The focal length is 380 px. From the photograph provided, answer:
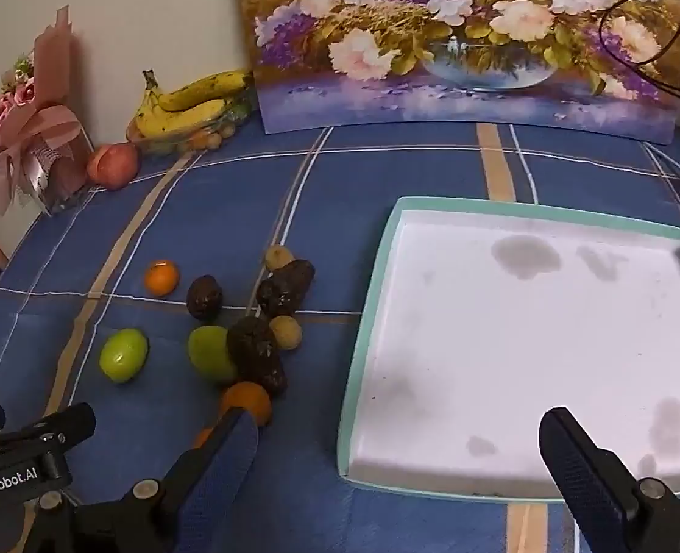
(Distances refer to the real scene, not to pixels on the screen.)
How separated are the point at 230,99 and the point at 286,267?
34.5 centimetres

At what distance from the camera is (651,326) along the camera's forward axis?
213 mm

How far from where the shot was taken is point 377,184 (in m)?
0.372

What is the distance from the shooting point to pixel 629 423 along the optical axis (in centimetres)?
17.6

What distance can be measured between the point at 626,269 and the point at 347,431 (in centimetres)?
26.3

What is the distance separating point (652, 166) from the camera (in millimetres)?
329

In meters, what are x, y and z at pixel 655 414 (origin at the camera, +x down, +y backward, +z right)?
(0.091, -0.173, 0.211)

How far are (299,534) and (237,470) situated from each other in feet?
0.464

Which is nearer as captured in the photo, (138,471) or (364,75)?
(138,471)

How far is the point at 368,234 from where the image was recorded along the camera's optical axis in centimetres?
33.0

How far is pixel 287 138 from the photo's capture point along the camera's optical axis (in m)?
0.482

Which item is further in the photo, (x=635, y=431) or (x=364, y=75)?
(x=364, y=75)

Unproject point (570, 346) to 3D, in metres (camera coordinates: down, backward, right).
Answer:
(0.047, -0.223, 0.160)

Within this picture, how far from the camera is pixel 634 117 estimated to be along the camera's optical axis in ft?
1.140

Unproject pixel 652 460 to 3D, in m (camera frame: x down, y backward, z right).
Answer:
(0.117, -0.156, 0.198)

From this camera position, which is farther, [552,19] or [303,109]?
[303,109]

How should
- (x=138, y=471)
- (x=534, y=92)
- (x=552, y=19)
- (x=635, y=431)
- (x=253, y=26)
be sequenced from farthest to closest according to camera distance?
(x=253, y=26), (x=534, y=92), (x=552, y=19), (x=138, y=471), (x=635, y=431)

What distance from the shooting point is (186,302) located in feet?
0.986

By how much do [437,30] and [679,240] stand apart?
0.351 metres

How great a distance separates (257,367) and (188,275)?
0.511ft

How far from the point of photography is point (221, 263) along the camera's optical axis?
35.0cm

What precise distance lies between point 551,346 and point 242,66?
56.8 centimetres

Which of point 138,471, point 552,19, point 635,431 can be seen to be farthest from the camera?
point 552,19
